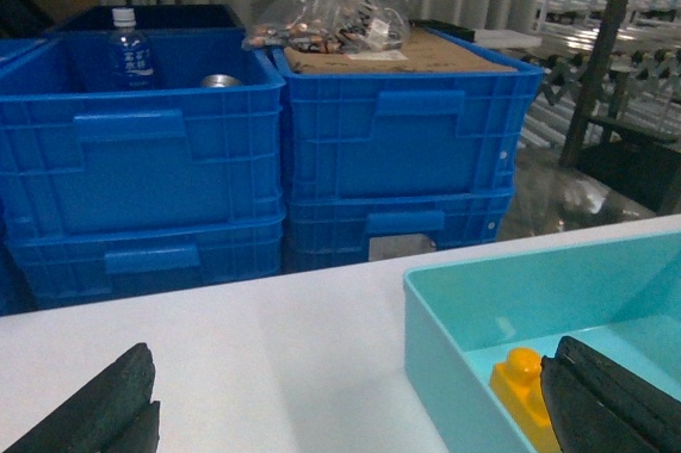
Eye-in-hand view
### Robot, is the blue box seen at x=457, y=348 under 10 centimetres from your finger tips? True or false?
False

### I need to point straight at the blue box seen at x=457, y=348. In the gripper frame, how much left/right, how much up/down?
Right: 8.5 centimetres, down: 14.6 centimetres

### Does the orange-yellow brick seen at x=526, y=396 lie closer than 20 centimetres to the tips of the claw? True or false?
False

